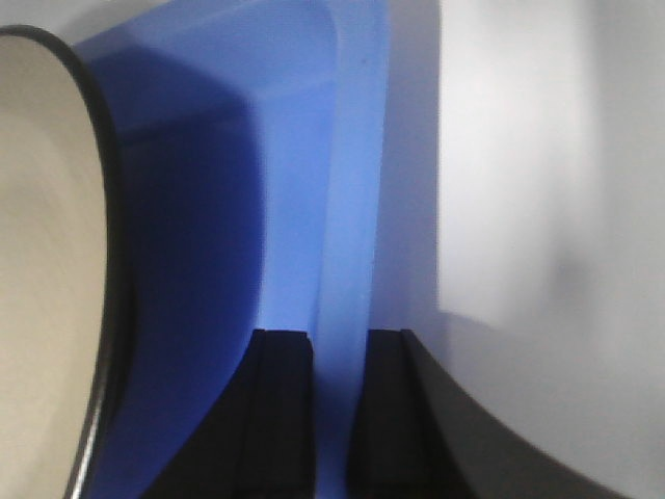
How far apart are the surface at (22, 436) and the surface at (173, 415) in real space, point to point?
Approx. 4.5 cm
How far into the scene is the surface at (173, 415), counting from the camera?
Approx. 17.4 cm
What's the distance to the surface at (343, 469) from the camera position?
Approx. 9.2 cm
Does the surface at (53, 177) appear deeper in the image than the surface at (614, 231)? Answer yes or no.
Yes
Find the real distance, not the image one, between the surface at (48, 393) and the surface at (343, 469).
Approx. 11.4 cm
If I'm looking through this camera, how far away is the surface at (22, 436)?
Approx. 16.2 cm
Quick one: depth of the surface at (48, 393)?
Approx. 16.2 cm
